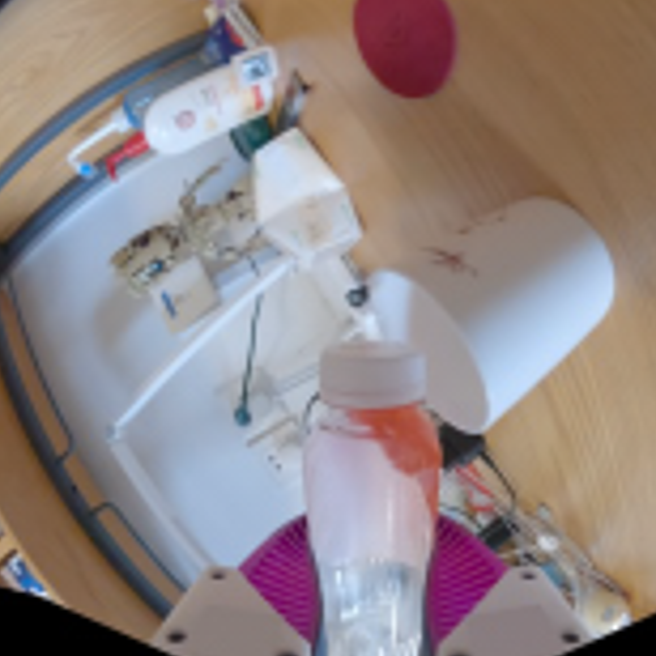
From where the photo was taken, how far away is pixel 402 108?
0.196 metres

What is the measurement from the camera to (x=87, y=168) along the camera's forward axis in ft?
1.214

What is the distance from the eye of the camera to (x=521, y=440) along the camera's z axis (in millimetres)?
278

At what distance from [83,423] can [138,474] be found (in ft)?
0.553

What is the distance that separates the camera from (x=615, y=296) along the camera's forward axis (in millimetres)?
129

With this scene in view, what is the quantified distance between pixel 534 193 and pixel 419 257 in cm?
7.5

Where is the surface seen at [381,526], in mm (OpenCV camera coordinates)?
(15, 57, 97)

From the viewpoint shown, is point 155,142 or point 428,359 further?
point 155,142

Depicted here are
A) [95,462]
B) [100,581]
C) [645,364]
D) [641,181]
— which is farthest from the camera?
[95,462]

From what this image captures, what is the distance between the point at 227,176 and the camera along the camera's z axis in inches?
21.62

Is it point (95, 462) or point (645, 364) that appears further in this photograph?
point (95, 462)

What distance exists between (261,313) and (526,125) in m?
0.464

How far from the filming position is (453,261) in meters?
0.123

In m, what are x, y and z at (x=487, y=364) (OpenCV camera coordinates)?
(0.050, 0.011, 0.108)

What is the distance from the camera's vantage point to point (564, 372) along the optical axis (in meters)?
0.189

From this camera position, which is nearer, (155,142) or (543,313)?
(543,313)

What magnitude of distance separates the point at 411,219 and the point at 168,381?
1.397 ft

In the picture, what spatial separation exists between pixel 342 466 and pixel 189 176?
0.579m

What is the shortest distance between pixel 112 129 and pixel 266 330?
0.377 metres

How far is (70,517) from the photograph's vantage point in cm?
35.5

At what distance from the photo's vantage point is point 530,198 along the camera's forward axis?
0.150 meters

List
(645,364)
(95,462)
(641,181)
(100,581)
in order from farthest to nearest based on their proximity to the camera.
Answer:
(95,462)
(100,581)
(645,364)
(641,181)

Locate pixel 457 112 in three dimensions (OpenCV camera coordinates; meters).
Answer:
(0.062, -0.113, 0.160)
